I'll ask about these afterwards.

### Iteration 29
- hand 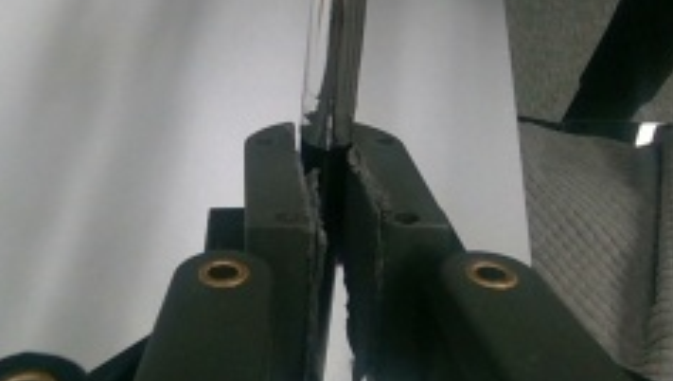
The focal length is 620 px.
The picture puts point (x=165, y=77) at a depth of 235 millimetres.

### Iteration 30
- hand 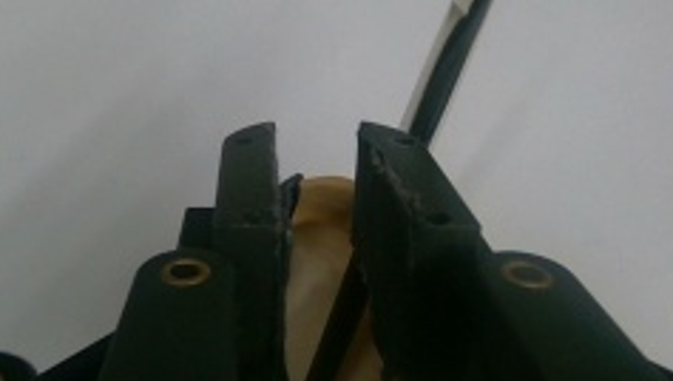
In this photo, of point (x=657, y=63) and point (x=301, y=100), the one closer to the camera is point (x=301, y=100).
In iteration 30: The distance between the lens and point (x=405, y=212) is 85 millimetres.

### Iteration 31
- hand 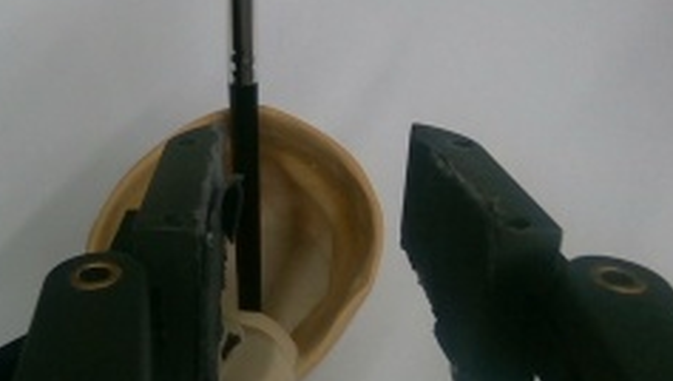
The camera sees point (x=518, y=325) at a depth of 82 millimetres.
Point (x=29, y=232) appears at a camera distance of 215 millimetres.
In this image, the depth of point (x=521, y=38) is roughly 276 millimetres.
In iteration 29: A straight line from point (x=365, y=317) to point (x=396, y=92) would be 179 millimetres long.
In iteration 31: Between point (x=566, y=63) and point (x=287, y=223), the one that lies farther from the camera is point (x=566, y=63).
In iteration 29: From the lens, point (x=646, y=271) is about 334 millimetres away.
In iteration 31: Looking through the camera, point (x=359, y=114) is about 252 millimetres away.
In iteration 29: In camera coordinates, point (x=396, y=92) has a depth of 256 millimetres.
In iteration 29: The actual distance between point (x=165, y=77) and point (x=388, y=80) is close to 91 millimetres.
